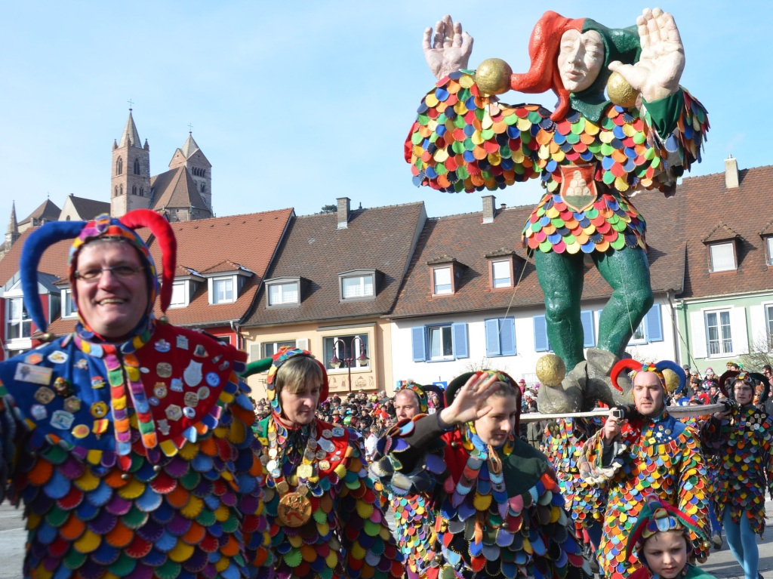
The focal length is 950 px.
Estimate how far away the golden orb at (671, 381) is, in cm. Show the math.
Opposite edges: (667, 368), (673, 393)
Actual span: about 16.6 cm
Span in the image = sqrt((673 - 667)^2 + (393 - 368)^2) = 26 px
Distance from the camera = focal length * actual span / span in the image = 950 * 16.6 / 26 = 606.5 cm
